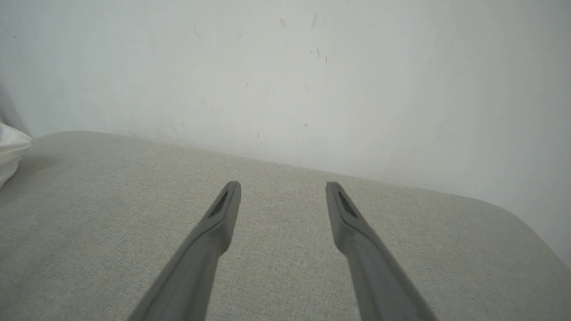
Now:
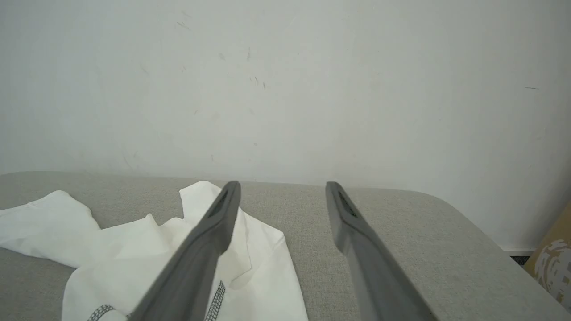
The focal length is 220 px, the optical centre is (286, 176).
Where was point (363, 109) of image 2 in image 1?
[439, 97]
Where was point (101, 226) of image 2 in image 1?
[154, 204]
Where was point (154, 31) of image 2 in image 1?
out of view
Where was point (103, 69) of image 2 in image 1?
[156, 31]
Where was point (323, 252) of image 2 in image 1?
hidden
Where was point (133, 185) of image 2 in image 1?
[182, 159]
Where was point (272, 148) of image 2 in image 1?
[323, 132]
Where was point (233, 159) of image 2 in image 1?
[280, 139]
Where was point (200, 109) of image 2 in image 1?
[252, 82]
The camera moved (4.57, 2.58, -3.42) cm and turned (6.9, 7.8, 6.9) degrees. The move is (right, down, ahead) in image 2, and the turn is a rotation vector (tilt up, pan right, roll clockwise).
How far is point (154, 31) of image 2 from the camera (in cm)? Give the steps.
In image 1: out of view, so can't triangulate
Depth by eye ≈ 50.2 cm
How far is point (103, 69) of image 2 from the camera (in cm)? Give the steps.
In image 1: (156, 31)
Lens distortion: small
Corrected for the turn = (156, 31) rotated by (-6.9, -7.8, -6.9) degrees = (107, 73)
Disparity in x = 107 − 103 = 4 px, too small to triangulate
Depth by eye ≈ 54.7 cm
